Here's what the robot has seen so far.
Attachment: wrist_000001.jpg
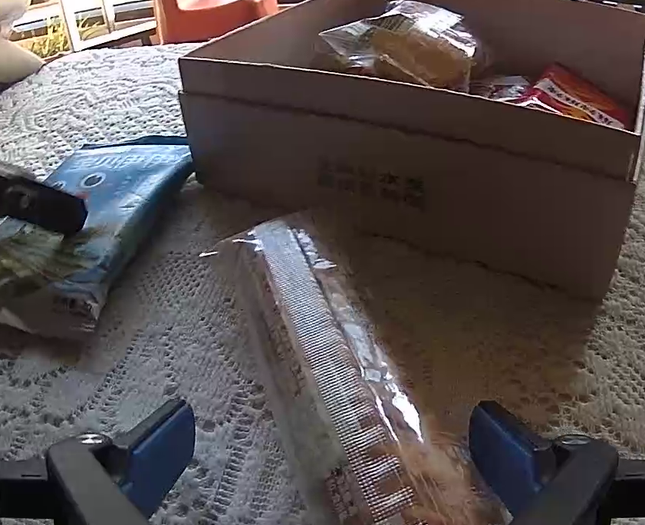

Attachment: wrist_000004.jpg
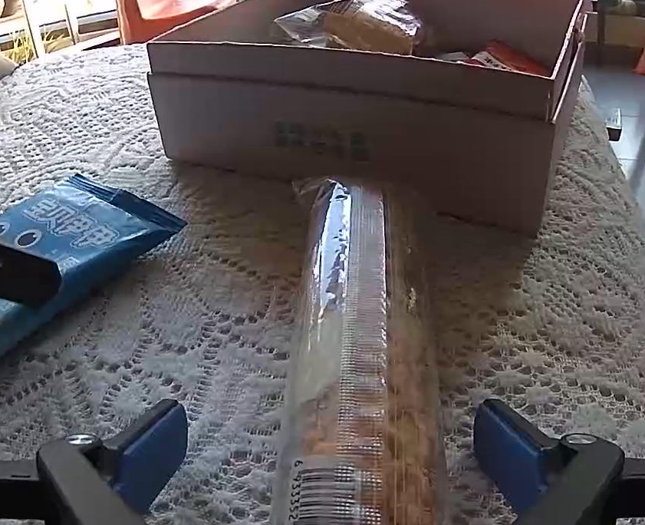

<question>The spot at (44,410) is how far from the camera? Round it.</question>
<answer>17 cm</answer>
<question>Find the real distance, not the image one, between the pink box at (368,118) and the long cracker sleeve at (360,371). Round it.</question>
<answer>13 cm</answer>
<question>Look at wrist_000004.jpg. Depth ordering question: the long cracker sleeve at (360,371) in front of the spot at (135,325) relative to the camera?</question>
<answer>Yes</answer>
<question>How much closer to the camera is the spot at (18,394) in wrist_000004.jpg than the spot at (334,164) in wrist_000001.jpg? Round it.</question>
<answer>5 cm</answer>
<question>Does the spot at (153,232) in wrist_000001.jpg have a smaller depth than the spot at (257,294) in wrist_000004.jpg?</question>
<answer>No</answer>
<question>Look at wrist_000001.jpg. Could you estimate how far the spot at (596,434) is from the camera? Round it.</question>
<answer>16 cm</answer>
